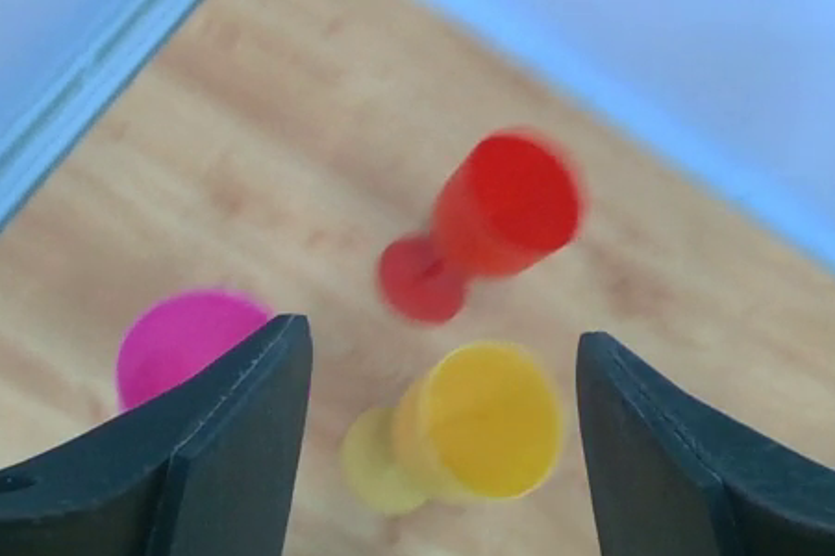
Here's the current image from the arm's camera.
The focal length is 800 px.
What's the remaining forward stroke to the cup at (460, 447)?
=> 10.9cm
Need the left-right offset of the cup at (460, 447) wrt the fingertips.
=> 0.7cm to the right
